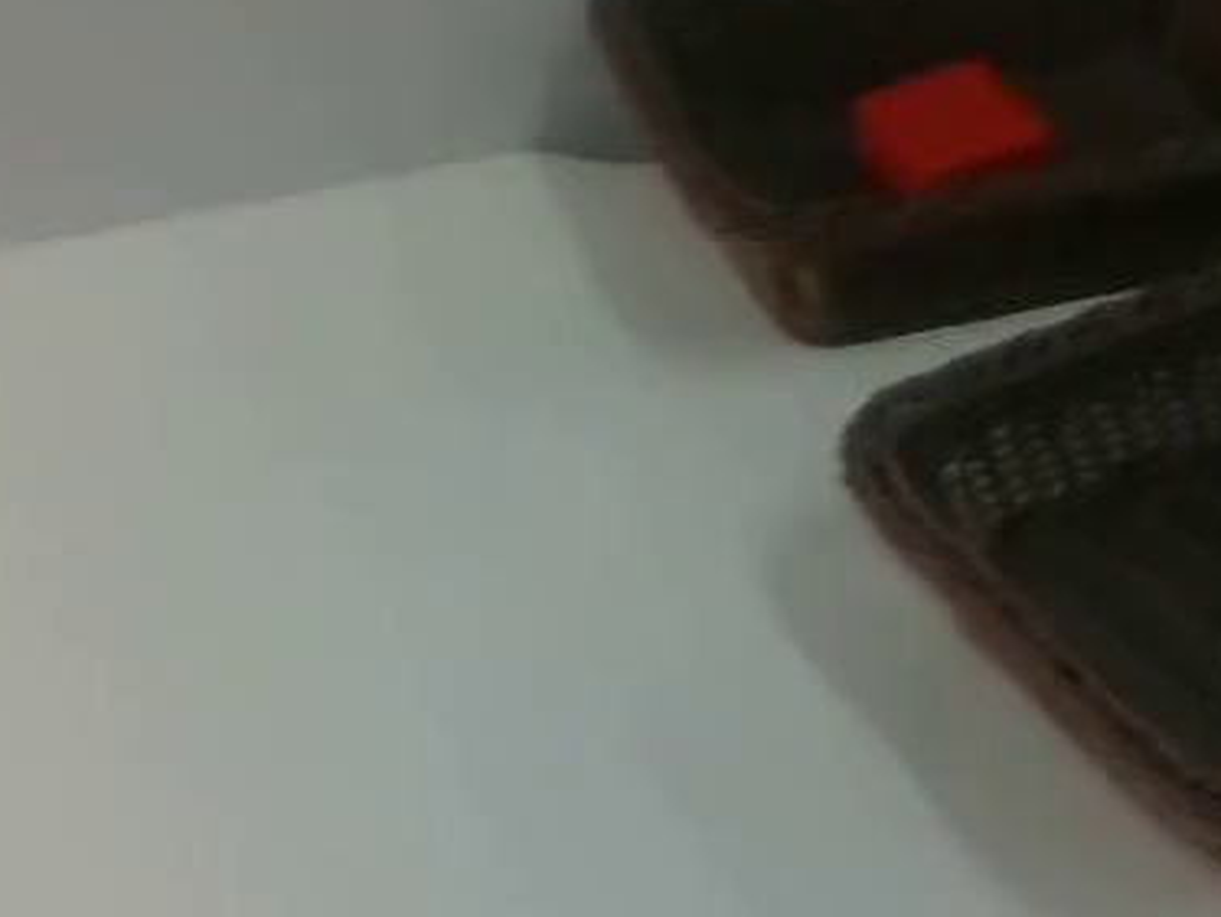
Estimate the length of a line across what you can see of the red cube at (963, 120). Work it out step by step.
Real span ≈ 5.9 cm
Edge pixels: (858, 150), (1028, 103)
Span in pixels = sqrt((1028 - 858)^2 + (150 - 103)^2) = 176 px
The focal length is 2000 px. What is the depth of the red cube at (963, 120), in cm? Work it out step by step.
Distance = focal length * real span / span in pixels = 2000 * 5.9 / 176 = 67.0 cm
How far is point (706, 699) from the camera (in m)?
0.573
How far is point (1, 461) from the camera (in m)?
0.661
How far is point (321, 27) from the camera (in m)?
0.729
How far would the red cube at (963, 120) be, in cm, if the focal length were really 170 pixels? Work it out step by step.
Distance = focal length * real span / span in pixels = 170 * 5.9 / 176 = 5.7 cm
